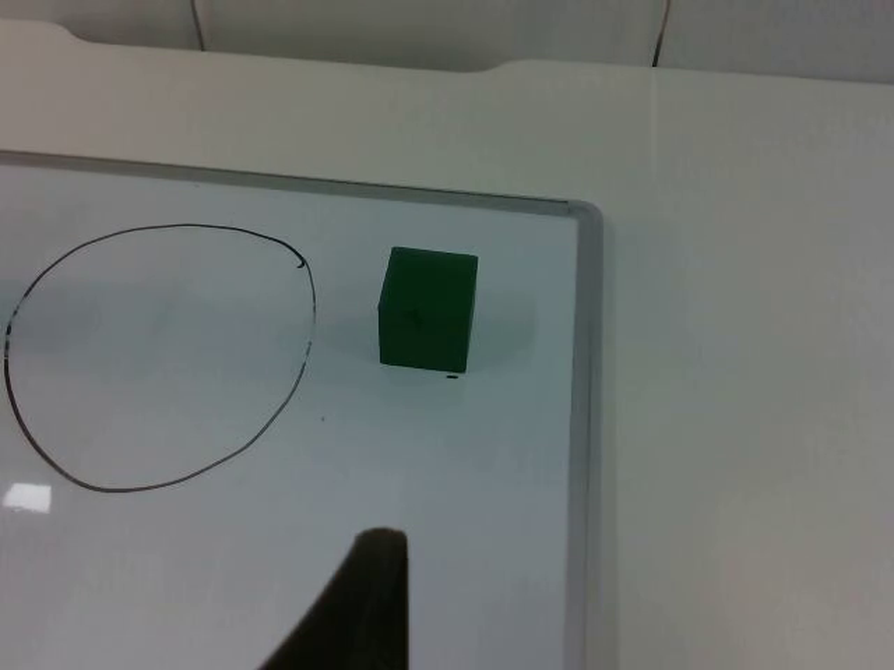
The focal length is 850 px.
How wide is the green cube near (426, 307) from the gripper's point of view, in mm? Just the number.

50

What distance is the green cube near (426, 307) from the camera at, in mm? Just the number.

446

